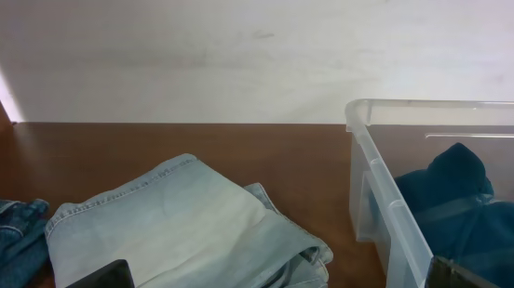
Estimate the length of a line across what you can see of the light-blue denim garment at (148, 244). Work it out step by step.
Physical size ~ 25.5 cm
Edges: (48, 245), (323, 243)
Apparent size = sqrt((323 - 48)**2 + (245 - 243)**2) = 275 px
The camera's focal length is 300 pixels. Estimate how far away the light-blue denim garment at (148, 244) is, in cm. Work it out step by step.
Distance = focal length * physical size / apparent size = 300 * 25.5 / 275 = 27.8 cm
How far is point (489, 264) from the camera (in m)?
0.220
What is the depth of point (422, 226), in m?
0.264
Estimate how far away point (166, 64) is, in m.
0.559
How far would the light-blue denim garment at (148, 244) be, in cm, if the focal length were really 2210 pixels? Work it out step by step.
Distance = focal length * physical size / apparent size = 2210 * 25.5 / 275 = 204.9 cm
